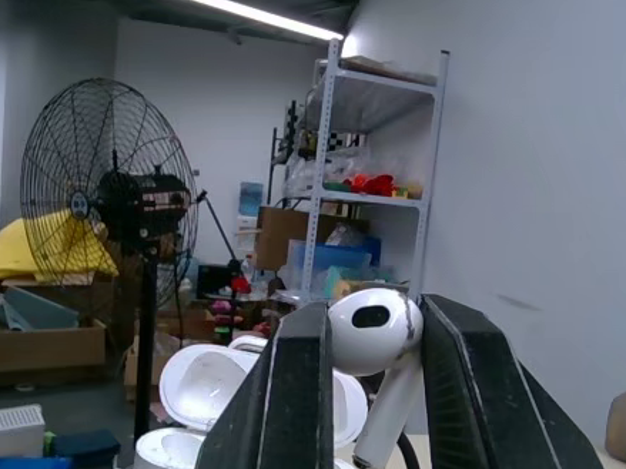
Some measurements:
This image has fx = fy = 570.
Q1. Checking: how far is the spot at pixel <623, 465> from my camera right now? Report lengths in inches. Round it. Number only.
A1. 27

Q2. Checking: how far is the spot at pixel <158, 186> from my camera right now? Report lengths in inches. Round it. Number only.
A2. 51

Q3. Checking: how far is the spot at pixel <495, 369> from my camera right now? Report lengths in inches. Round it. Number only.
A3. 3

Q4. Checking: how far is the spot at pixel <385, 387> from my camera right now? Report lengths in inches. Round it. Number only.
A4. 4

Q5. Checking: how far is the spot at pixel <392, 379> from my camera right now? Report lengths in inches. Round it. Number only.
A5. 4

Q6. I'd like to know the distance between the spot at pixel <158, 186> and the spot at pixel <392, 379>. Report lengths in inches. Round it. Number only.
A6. 50

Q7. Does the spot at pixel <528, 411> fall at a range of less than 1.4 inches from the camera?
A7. nope

